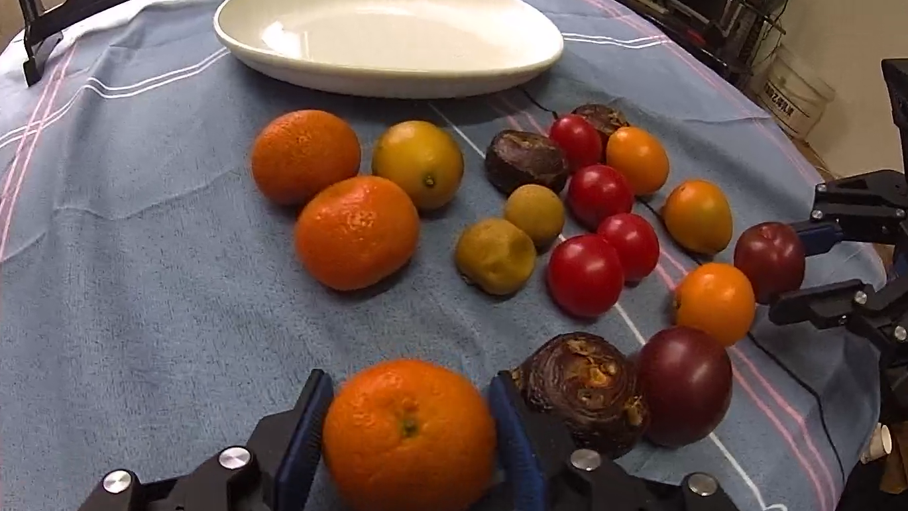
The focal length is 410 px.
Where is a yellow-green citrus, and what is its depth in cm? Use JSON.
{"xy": [417, 164], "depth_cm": 14.8}
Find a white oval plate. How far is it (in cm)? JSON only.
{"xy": [483, 74], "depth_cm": 18.6}
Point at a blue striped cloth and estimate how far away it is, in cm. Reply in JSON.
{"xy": [85, 242], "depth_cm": 13.6}
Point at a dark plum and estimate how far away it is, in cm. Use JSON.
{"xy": [686, 384], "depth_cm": 10.2}
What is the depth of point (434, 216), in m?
0.169
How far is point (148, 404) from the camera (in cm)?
10.8
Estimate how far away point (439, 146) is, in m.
0.152
